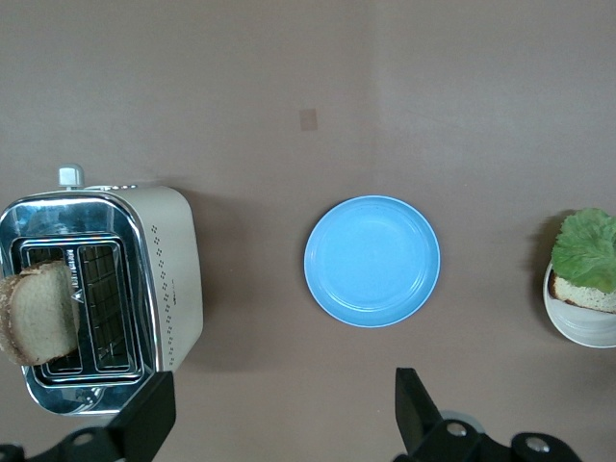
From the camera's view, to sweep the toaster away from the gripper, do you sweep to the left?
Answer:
yes
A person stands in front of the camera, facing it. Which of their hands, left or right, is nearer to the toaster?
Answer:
right
